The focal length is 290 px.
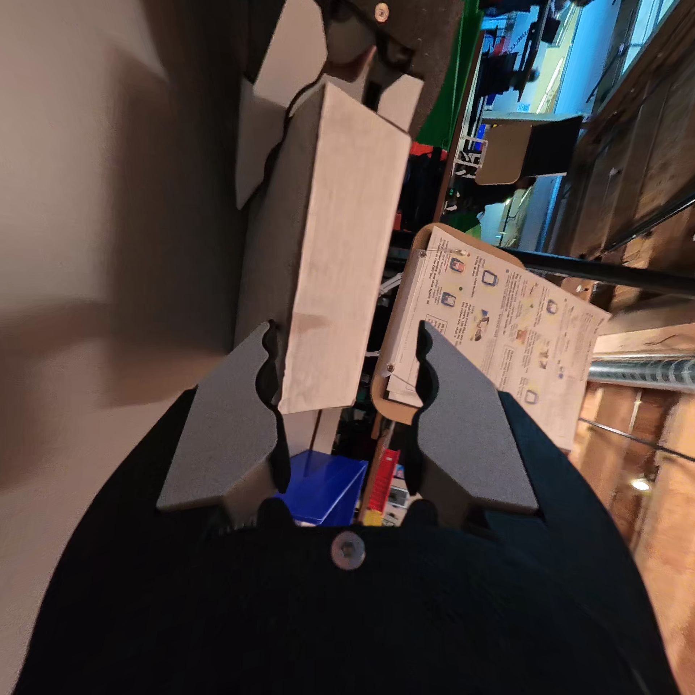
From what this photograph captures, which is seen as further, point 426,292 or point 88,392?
point 426,292

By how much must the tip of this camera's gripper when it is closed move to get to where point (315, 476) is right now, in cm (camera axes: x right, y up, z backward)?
(-3.9, -16.9, -19.7)

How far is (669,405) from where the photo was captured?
310.7cm

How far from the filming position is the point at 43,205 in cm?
10.8

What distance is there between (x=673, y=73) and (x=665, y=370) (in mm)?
5434

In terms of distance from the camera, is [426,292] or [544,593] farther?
[426,292]

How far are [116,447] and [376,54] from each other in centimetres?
26.6

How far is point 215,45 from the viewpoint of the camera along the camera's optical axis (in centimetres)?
15.8

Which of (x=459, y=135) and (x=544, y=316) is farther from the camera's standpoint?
(x=459, y=135)

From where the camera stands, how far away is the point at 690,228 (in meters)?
3.37

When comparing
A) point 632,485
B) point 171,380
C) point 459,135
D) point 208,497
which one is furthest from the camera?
point 632,485

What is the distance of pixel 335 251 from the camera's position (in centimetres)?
14.3

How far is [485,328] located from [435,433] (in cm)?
49.0

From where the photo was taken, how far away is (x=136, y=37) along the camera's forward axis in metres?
0.12

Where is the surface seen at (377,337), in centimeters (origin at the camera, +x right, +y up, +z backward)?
(19.1, 6.2, -189.1)

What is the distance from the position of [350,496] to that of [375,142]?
0.49 m

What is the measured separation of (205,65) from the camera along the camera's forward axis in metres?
0.15

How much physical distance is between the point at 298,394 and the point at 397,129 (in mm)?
143

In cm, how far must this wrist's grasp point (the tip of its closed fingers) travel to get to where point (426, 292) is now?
36.1

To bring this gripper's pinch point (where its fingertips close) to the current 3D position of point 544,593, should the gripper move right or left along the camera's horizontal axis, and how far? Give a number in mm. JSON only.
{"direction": "right", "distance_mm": 30}

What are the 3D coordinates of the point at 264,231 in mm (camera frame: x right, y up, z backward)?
(-51, 71, -178)

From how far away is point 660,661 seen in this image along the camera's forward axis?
0.04 metres

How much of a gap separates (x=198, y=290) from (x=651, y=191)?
6.42 metres

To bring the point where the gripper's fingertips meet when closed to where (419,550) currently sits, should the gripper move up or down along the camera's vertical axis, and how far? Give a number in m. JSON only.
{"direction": "down", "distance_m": 0.049}

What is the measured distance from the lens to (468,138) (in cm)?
170.6

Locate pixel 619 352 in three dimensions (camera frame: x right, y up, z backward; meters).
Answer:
(3.068, -0.059, -3.284)

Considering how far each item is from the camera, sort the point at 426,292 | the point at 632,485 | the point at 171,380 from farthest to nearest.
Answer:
the point at 632,485
the point at 426,292
the point at 171,380
